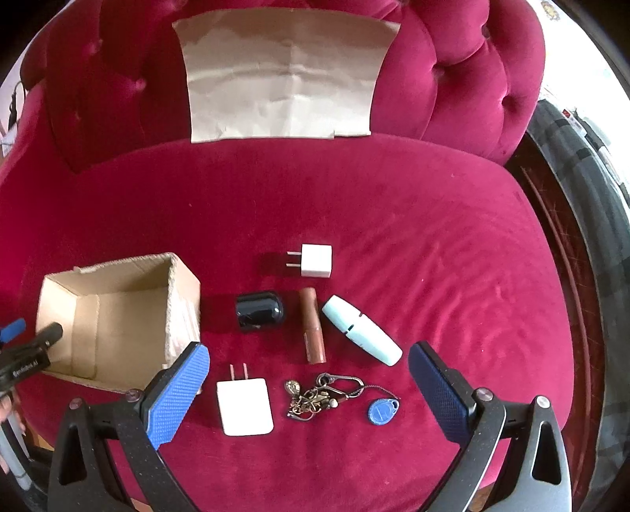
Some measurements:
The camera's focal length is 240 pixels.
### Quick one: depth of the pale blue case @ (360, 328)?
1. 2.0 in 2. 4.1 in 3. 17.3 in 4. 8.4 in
4

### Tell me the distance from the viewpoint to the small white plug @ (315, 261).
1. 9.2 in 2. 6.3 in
1

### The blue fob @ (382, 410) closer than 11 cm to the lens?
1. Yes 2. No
2

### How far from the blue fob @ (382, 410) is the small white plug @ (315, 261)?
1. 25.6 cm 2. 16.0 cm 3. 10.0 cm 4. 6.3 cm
2

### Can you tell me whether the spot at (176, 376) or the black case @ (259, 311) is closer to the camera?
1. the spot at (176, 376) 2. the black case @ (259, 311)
1

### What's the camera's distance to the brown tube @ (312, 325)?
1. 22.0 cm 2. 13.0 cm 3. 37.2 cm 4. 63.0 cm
1

